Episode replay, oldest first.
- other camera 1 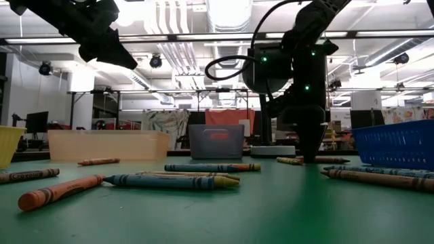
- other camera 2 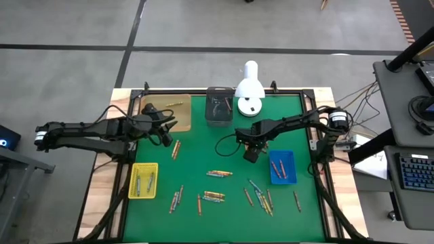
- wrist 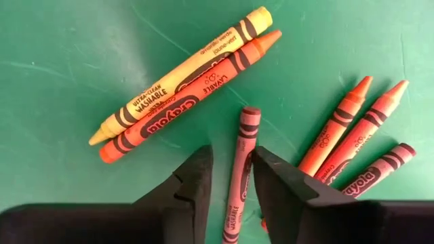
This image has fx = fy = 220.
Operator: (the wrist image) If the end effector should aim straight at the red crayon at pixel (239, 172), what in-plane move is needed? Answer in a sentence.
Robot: Aiming the tool tip at the red crayon at pixel (239, 172) without moving forward requires 1 millimetre to the right and 5 millimetres down.
